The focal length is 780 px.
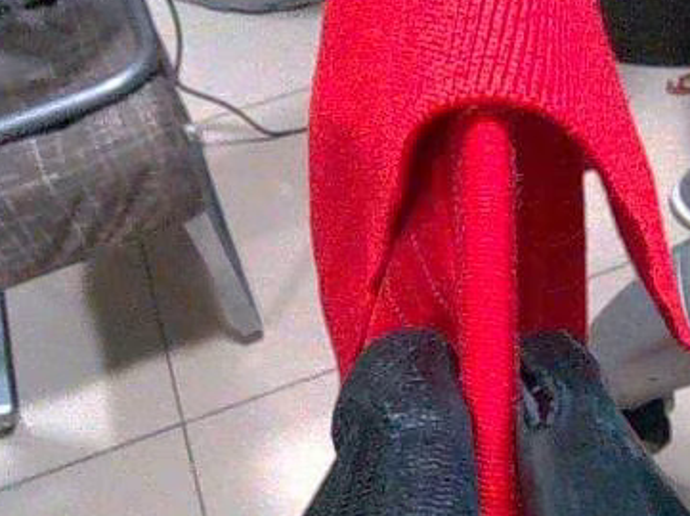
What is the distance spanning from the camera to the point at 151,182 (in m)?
0.83

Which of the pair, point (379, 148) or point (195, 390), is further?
point (195, 390)

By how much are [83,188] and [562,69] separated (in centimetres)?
78.0

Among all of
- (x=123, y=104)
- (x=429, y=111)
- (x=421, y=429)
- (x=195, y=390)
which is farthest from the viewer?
(x=195, y=390)

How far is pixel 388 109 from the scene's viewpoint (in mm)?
99

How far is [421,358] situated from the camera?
0.255ft

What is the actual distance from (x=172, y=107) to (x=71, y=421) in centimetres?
47.9

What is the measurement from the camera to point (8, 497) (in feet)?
3.34

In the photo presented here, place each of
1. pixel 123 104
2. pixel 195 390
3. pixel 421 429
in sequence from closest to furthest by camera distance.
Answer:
pixel 421 429
pixel 123 104
pixel 195 390

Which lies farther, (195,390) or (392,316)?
(195,390)

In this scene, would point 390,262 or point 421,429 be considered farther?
point 390,262

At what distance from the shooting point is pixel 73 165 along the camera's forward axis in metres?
0.80

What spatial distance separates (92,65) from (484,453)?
2.914 feet

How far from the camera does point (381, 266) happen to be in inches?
4.17

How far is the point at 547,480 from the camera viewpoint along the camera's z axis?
0.06m

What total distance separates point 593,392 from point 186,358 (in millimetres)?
1074

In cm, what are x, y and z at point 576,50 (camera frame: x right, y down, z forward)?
(2.7, -2.4, 9.0)

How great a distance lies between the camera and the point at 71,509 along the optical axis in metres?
0.99

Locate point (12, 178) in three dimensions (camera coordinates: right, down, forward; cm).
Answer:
(-32.8, -7.7, 79.5)

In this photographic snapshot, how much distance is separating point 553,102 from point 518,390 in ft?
0.10

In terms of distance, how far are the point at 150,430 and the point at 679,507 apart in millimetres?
1046

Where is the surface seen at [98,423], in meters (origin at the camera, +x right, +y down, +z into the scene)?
(-0.334, 0.226, 1.063)

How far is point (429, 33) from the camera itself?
0.307 ft
